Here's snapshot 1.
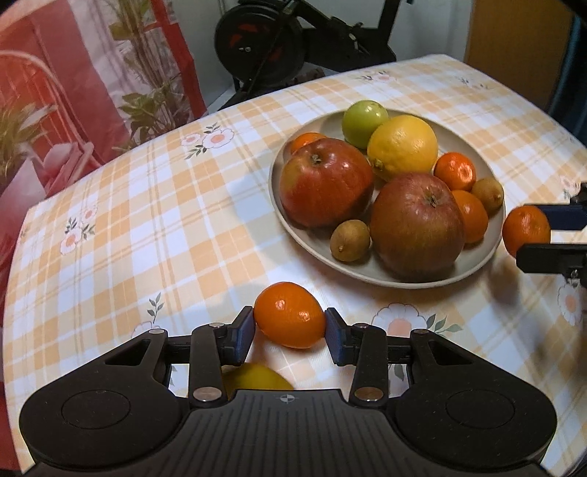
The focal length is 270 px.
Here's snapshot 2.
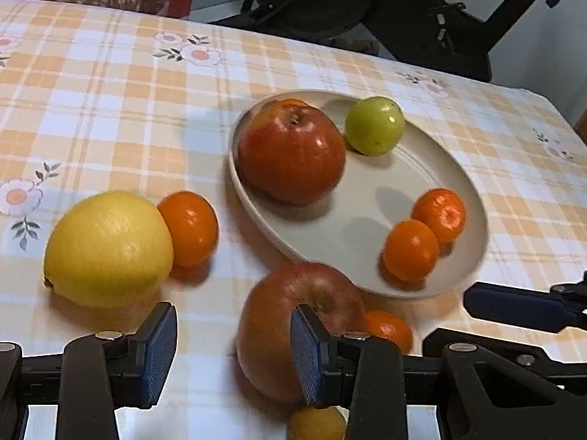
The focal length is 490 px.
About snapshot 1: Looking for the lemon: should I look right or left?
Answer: right
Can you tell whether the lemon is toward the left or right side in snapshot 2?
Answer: left
